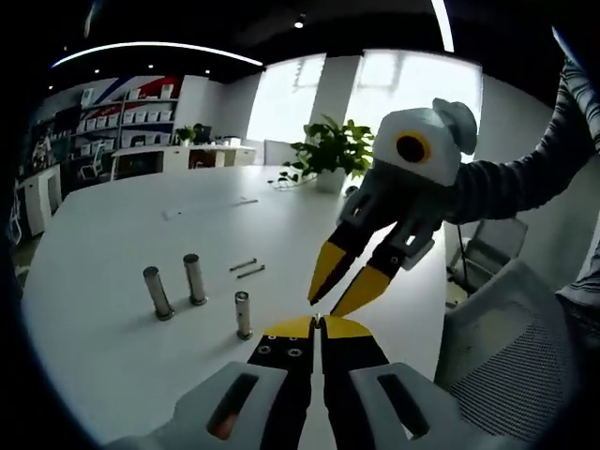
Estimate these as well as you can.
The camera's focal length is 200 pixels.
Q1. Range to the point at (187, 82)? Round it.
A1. 130 in

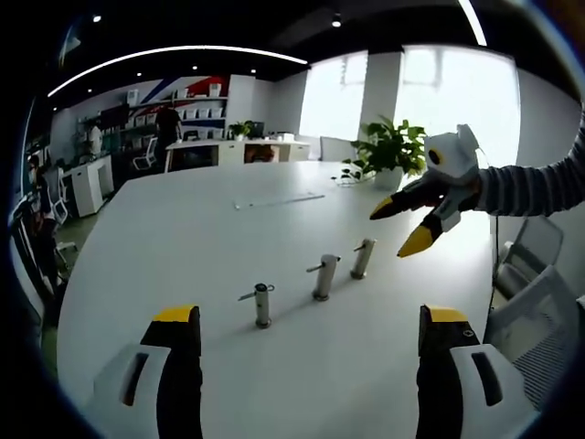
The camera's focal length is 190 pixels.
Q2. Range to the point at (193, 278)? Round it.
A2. 10 in

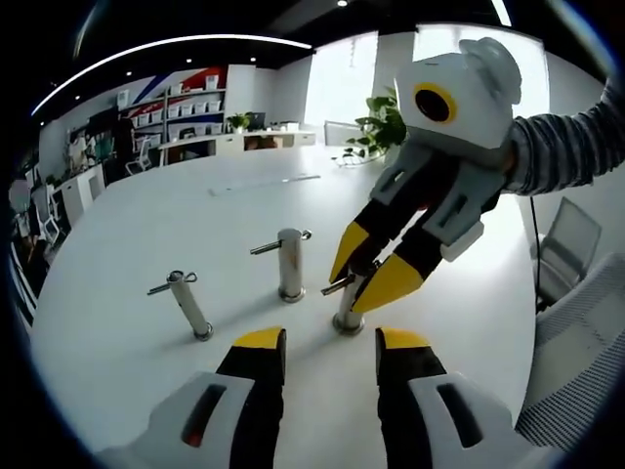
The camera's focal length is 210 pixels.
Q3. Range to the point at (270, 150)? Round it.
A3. 38 in

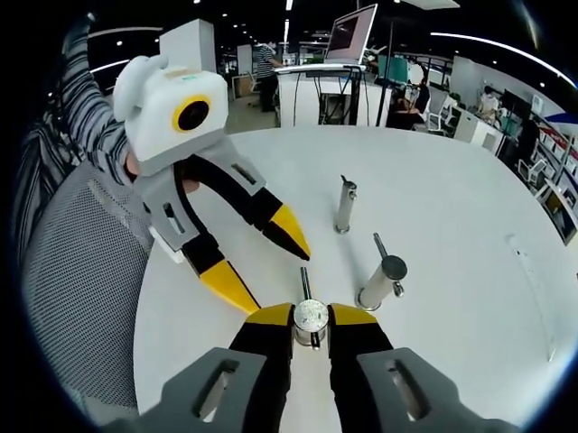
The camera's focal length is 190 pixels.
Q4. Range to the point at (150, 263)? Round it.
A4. 7 in

